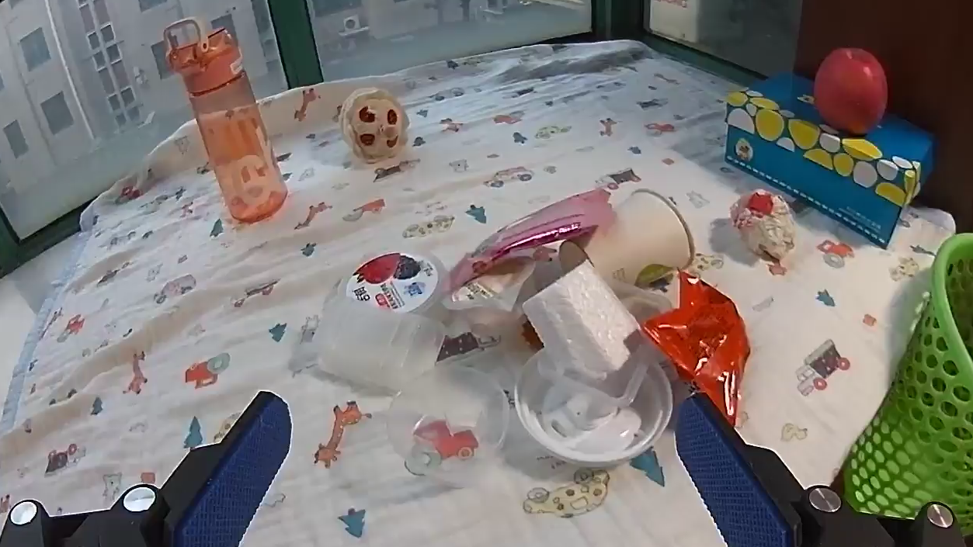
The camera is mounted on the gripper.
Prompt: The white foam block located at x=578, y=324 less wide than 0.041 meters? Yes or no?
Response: No

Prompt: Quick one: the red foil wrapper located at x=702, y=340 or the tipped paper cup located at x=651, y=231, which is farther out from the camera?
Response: The tipped paper cup

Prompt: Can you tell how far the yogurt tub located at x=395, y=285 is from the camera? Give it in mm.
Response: 369 millimeters

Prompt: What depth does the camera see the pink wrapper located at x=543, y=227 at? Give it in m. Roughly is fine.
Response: 0.33 meters

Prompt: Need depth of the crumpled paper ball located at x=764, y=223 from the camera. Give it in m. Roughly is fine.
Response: 0.35 meters

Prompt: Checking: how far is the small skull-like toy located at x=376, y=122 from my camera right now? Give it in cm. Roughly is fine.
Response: 53 centimeters

